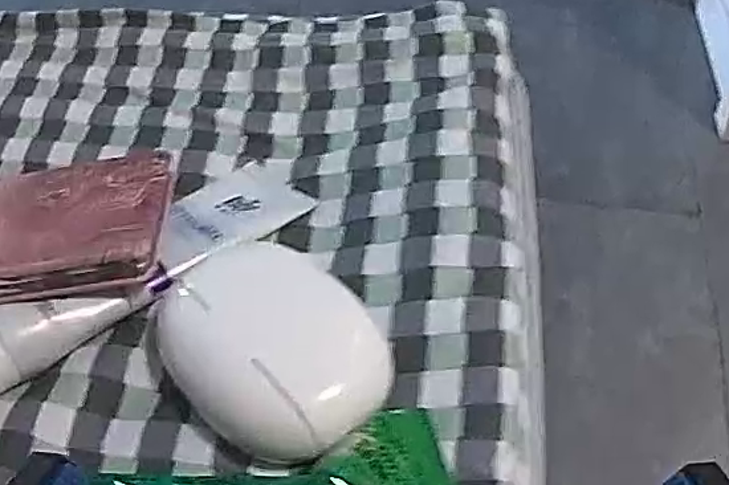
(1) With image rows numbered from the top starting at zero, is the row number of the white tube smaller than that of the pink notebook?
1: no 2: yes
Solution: 1
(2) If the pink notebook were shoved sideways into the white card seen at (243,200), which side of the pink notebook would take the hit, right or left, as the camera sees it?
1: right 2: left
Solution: 1
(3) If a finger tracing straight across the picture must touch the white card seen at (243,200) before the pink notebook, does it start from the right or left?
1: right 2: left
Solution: 1
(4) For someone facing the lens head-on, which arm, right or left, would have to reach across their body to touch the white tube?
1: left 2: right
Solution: 1
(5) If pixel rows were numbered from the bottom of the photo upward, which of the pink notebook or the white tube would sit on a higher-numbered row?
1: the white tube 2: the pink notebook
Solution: 2
